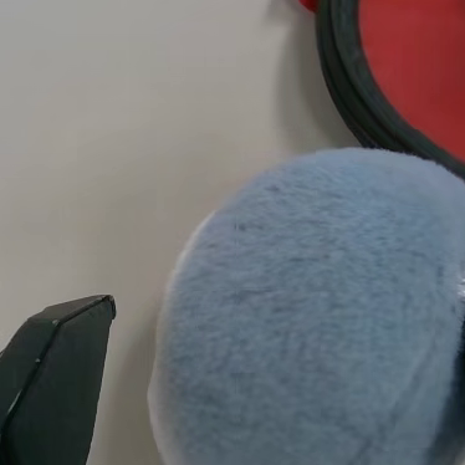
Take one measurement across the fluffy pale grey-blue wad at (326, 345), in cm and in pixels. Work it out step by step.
True size ≈ 5.4 cm
Opposite edges: (160, 317), (460, 369)
Apparent size = √((460 - 160)² + (369 - 317)²) = 304 px
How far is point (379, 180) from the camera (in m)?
0.091
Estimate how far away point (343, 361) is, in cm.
7.8
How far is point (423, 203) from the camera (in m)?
0.090
